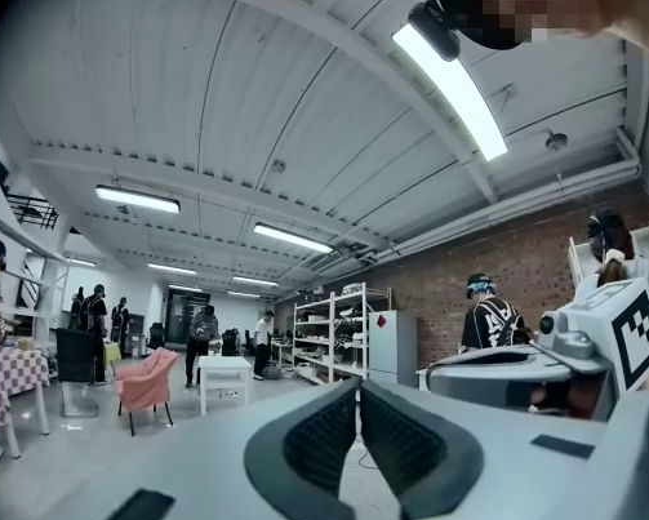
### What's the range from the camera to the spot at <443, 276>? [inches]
98.7in.

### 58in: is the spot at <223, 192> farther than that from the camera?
Yep.

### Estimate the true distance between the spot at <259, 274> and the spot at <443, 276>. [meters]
4.823m.

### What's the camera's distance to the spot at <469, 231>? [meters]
2.212m.

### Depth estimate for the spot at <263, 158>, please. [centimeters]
200.2cm.

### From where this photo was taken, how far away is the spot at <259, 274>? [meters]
5.686m.

